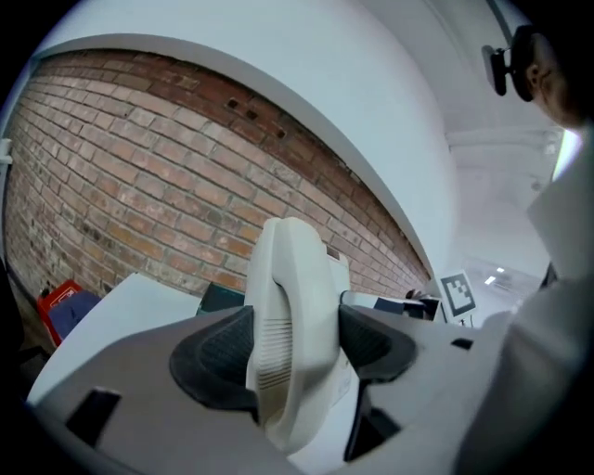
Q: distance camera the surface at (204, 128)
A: around 32.5 centimeters
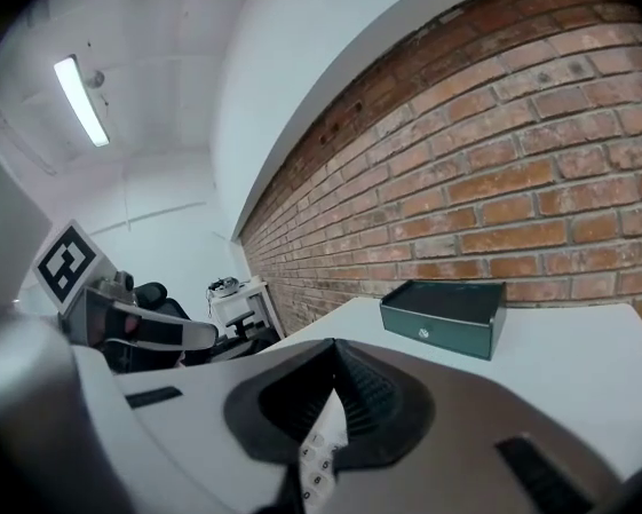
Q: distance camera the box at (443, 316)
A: around 25.3 centimeters
